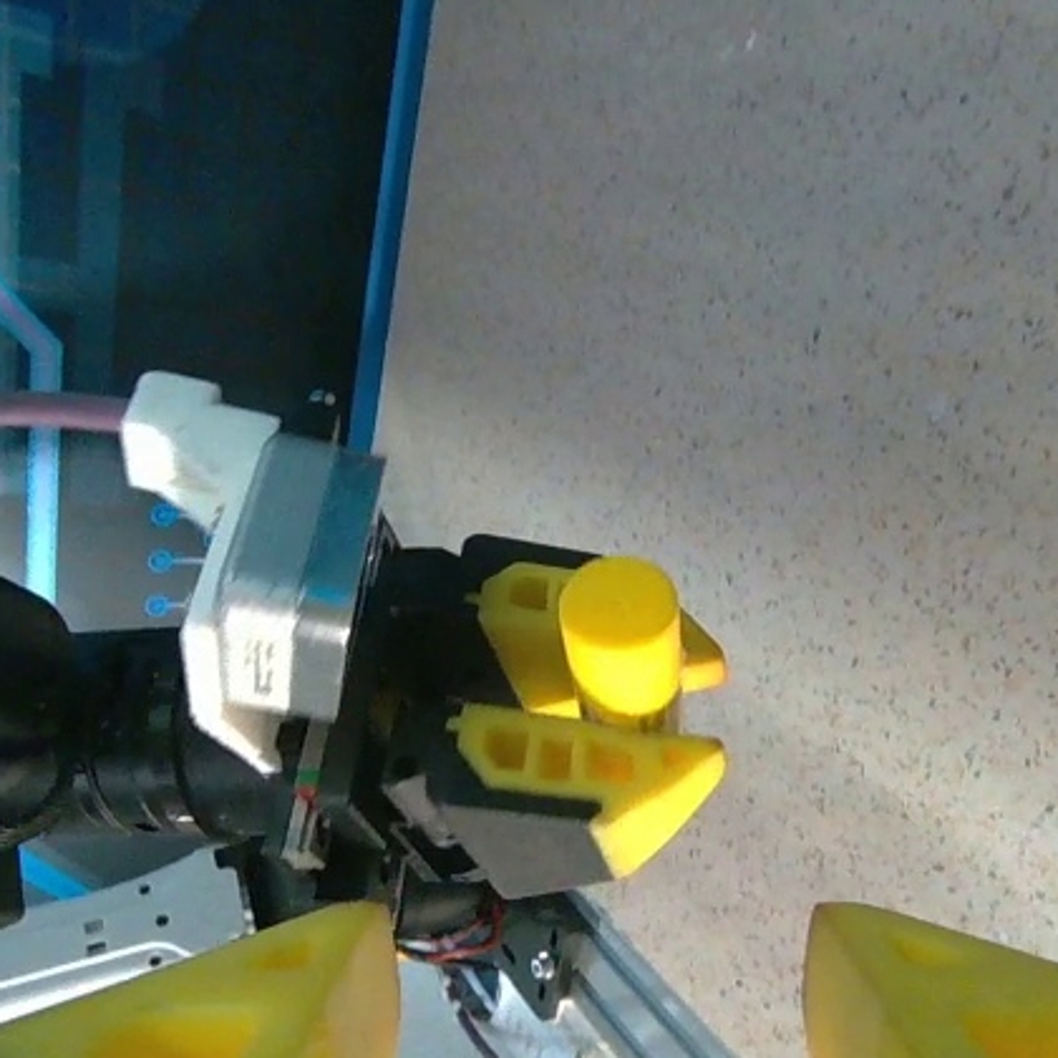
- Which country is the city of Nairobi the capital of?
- Nairobi is the capital of Kenya.
- Check whether the width of the thing near (x=615, y=638) is under 0.011 metres. Reply YES or NO.
- NO.
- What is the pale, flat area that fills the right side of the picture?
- It is a light-coloured surface covered in small dark speckles.
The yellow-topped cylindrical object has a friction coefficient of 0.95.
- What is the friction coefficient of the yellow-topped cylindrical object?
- The friction coefficient of the yellow-topped cylindrical object is 0.95.
- Looking at this picture, how long is the thing near (x=615, y=638)? A rough figure will do.
- Roughly 0.04 metres.
- Give me the depth of the thing near (x=615, y=638). A rough figure will do.
- Roughly 0.20 metres.
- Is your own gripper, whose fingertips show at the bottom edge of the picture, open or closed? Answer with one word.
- Open
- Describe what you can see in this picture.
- Another robot arm with a black and silver wrist holds a yellow-topped cylindrical object in its yellow fingers above a speckled surface, with a dark blue-edged panel on the left and your own yellow fingertips at the bottom.
